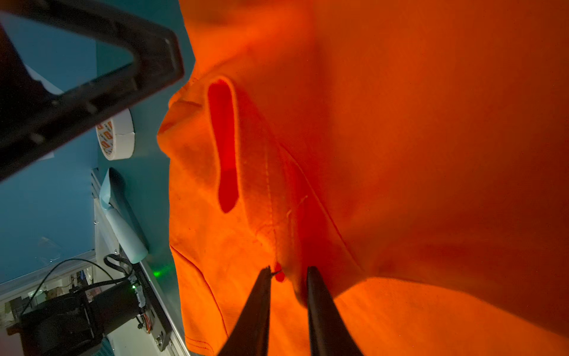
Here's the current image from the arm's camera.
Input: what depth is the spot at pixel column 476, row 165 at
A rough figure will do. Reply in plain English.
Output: The camera sees the spot at pixel column 476, row 165 at a depth of 8 cm.
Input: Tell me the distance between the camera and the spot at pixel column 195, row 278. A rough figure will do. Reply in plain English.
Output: The spot at pixel column 195, row 278 appears at a camera distance of 23 cm.
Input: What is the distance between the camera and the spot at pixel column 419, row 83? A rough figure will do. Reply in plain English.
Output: In this image, the depth of the spot at pixel column 419, row 83 is roughly 8 cm.
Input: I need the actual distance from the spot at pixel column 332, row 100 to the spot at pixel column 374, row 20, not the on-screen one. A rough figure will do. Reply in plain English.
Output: In the real scene, the spot at pixel column 332, row 100 and the spot at pixel column 374, row 20 are separated by 4 cm, point to point.
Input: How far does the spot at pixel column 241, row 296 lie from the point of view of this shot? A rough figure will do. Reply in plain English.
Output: In this image, the depth of the spot at pixel column 241, row 296 is roughly 19 cm.
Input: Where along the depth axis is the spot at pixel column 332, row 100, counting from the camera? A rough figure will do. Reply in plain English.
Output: Measured from the camera, the spot at pixel column 332, row 100 is 10 cm away.
